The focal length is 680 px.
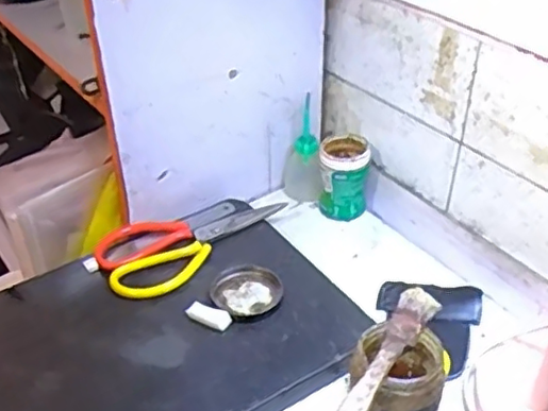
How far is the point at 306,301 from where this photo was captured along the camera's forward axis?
62.4 centimetres

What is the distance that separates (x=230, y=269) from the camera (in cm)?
66.8

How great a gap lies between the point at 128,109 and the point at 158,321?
0.211m

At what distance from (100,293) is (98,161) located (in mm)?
148

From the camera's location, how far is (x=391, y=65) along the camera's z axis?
0.706m

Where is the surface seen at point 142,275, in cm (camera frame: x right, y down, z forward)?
(-13.1, 7.0, 66.6)

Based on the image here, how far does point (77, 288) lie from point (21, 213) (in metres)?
0.097

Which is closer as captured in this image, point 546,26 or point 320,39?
point 546,26

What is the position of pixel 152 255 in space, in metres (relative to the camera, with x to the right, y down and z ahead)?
(-0.124, 0.051, 0.688)

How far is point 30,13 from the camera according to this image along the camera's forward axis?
3.055 feet

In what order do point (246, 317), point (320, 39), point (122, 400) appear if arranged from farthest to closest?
1. point (320, 39)
2. point (246, 317)
3. point (122, 400)

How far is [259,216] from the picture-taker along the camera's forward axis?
28.95 inches

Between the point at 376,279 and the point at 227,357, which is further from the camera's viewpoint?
the point at 376,279

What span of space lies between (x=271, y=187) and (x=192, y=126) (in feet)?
0.462

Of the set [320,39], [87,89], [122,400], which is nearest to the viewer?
[122,400]

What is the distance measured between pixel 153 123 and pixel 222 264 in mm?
160

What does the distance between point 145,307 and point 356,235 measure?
0.250 meters

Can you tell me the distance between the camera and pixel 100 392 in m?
0.549

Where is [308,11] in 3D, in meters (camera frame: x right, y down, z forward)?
(0.035, -0.202, 0.733)

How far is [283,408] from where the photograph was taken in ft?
1.830

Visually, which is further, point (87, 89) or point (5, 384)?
point (87, 89)

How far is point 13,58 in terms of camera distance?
1.237 m

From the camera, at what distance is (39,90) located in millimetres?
1264
